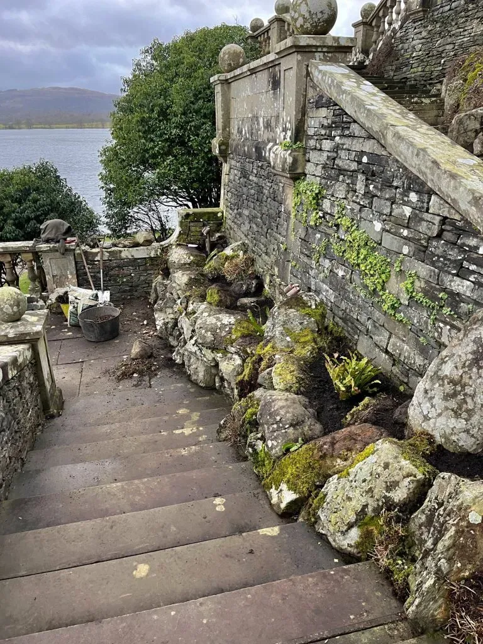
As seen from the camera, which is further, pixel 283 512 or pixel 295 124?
pixel 295 124

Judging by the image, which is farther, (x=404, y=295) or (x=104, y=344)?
(x=104, y=344)

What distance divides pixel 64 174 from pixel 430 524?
63008mm

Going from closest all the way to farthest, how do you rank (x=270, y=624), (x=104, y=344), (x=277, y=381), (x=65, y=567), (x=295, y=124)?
(x=270, y=624) < (x=65, y=567) < (x=277, y=381) < (x=295, y=124) < (x=104, y=344)

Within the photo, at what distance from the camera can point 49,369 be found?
5113 mm

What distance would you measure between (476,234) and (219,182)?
36.1 ft

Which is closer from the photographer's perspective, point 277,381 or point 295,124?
point 277,381

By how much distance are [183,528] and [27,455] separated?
221 centimetres

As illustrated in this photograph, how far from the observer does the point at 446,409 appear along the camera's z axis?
2.70 m

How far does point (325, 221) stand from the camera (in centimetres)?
475

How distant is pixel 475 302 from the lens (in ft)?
9.16

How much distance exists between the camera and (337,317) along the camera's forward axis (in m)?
4.70

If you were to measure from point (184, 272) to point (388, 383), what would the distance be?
522 centimetres

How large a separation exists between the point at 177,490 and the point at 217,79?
820 cm

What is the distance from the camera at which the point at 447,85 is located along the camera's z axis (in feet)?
19.2

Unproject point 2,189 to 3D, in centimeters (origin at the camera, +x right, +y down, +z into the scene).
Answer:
(-705, -391, 1245)

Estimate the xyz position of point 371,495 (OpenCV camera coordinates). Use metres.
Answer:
(0.77, 1.03, 2.49)

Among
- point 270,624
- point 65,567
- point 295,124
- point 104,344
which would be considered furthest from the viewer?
point 104,344

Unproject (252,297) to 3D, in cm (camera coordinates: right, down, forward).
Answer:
(18, -40, 693)

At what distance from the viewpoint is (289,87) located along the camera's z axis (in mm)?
5117

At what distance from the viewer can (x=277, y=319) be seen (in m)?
5.07

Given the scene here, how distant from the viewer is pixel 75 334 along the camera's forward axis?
27.3ft

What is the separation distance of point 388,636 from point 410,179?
295 cm
